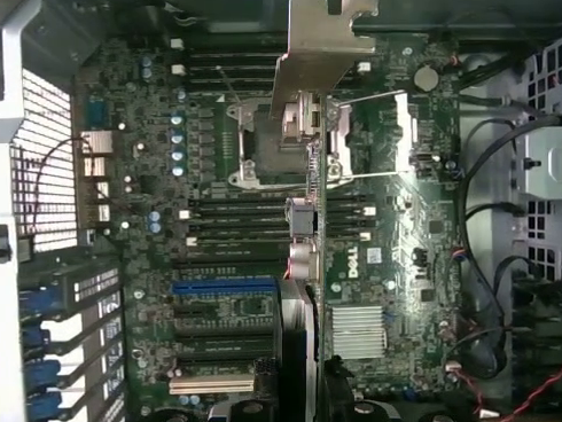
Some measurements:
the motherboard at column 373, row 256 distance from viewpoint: 0.379 m
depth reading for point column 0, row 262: 0.223 m
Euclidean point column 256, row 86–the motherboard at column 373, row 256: 0.171 m
